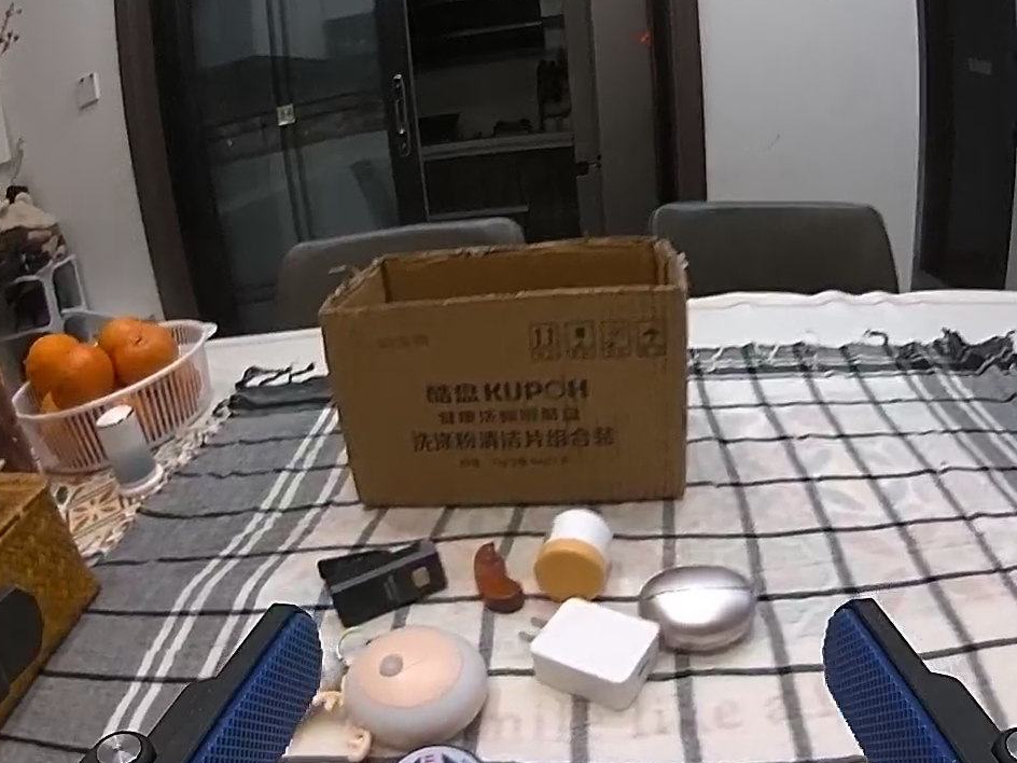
[request] Which is bigger in real life, the cardboard box at [491, 375] or the white charger?
[reply] cardboard box
[request] quick one: in the image, would the cardboard box at [491, 375] go down or up to get to the white charger?
[reply] down
